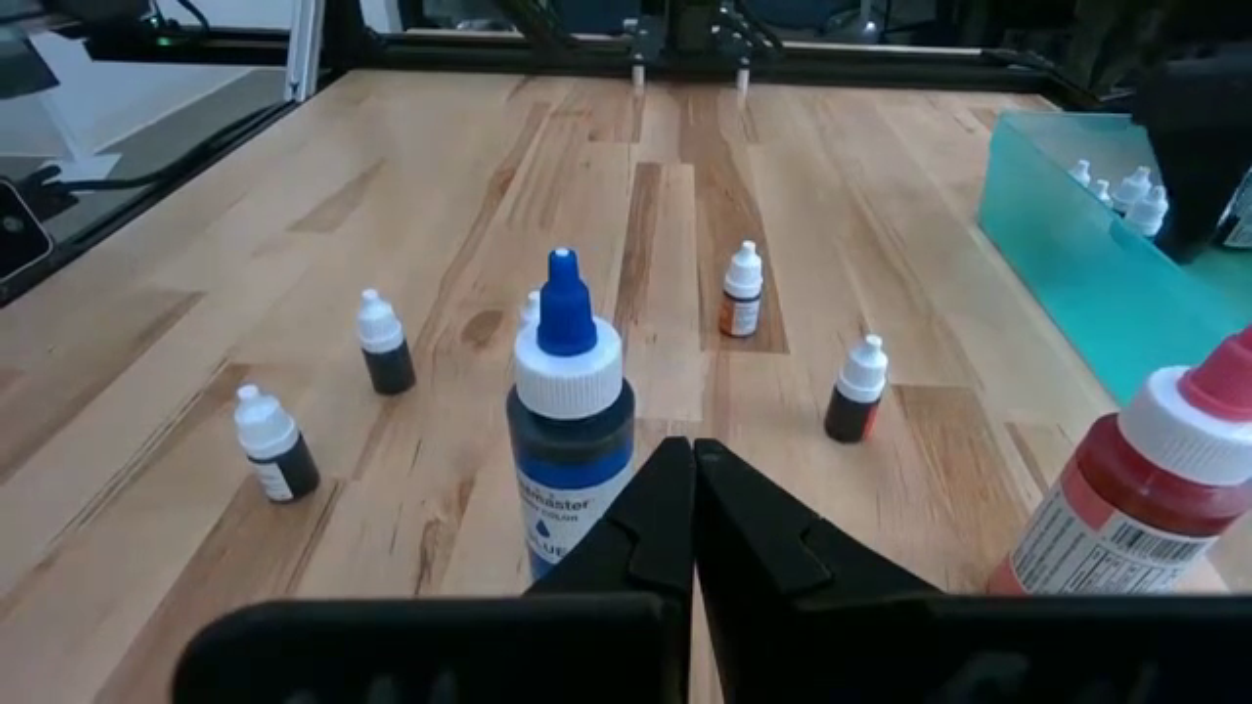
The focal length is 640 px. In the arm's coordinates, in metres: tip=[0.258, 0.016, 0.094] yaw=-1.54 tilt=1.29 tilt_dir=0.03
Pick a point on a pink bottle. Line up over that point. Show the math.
Pink bottle: at (1149, 495)
Where the gripper would land: below the picture
Error right in the picture ≈ 0.112 m
Error up in the picture ≈ 0.024 m
Picture right, in the arm's axes = (cos(yaw), sin(yaw)) = (cos(-1.54), sin(-1.54)) = (0.031, -1.000)
Picture up, in the arm's axes = (-sin(yaw), cos(yaw)) = (1.000, 0.031)
Move = error right · picture right + error up · picture up = 0.112 · (0.031, -1.000) + 0.024 · (1.000, 0.031) = (0.027, -0.111) m
New position = tip + move = (0.258, 0.016) + (0.027, -0.111) = (0.285, -0.095) m
Length of the move = √(0.027² + (-0.111)²) = 0.114 m
Lined up before moving (within 0.02 m)? 0.114 ≥ 0.02, so no
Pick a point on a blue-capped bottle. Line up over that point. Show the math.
Blue-capped bottle: at (572, 397)
Where the gripper would land: below the picture
Error right in the picture ≈ -0.027 m
Error up in the picture ≈ 0.042 m
Picture right, in the arm's axes = (cos(yaw), sin(yaw)) = (cos(-1.54), sin(-1.54)) = (0.031, -1.000)
Picture up, in the arm's axes = (-sin(yaw), cos(yaw)) = (1.000, 0.031)
Move = error right · picture right + error up · picture up = -0.027 · (0.031, -1.000) + 0.042 · (1.000, 0.031) = (0.041, 0.028) m
New position = tip + move = (0.258, 0.016) + (0.041, 0.028) = (0.299, 0.044) m
Length of the move = √(0.041² + 0.028²) = 0.050 m
Lined up before moving (within 0.02 m)? 0.050 ≥ 0.02, so no
